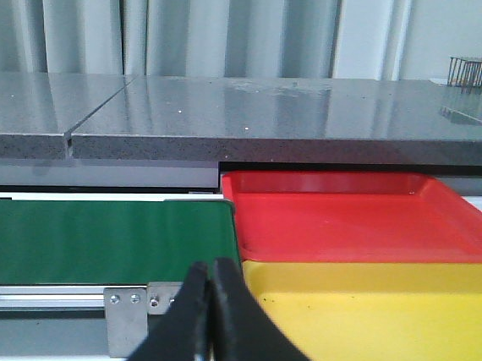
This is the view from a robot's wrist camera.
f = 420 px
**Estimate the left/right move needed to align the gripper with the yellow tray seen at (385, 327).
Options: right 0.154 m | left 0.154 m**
right 0.154 m

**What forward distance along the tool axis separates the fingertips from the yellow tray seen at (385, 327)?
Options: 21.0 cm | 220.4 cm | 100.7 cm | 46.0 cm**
21.0 cm

